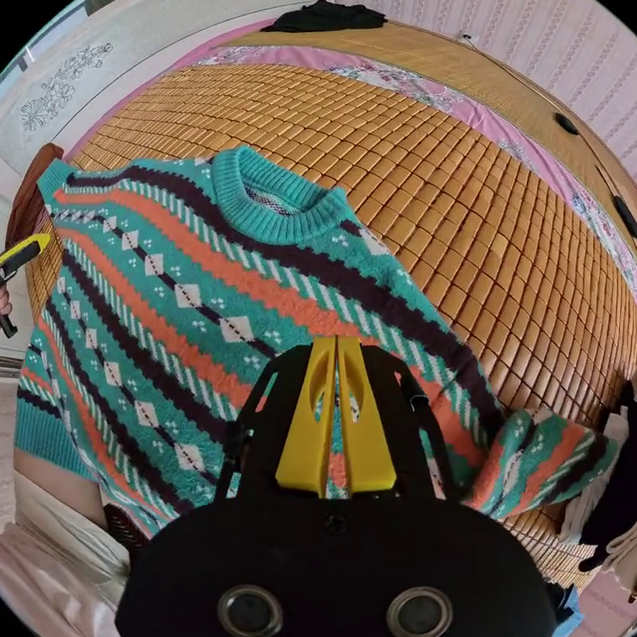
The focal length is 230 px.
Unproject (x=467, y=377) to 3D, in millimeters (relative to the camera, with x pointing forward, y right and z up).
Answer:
(253, 187, -71)

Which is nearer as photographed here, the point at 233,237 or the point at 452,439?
the point at 452,439

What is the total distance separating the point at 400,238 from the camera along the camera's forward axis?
31.2 cm

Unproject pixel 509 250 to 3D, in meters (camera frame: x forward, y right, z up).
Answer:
(0.304, 0.311, 0.120)

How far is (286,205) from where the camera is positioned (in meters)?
0.325

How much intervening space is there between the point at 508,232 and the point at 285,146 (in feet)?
1.381

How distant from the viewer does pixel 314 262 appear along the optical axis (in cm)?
29.8

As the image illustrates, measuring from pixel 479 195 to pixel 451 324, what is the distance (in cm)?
26.1

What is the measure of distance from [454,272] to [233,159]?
1.273 feet

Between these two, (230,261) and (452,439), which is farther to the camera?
(230,261)

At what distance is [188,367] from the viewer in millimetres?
267

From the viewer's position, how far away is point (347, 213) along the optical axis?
1.000 ft

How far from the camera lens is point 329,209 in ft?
1.001

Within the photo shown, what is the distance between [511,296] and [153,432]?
0.546 m

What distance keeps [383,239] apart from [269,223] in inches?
6.23

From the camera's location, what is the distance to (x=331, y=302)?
0.929 feet

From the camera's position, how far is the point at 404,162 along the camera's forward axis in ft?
1.147

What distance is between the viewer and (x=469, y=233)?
312 mm

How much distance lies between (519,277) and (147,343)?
1.863 ft

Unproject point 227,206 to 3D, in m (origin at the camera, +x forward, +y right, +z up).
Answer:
(0.324, -0.138, 0.169)
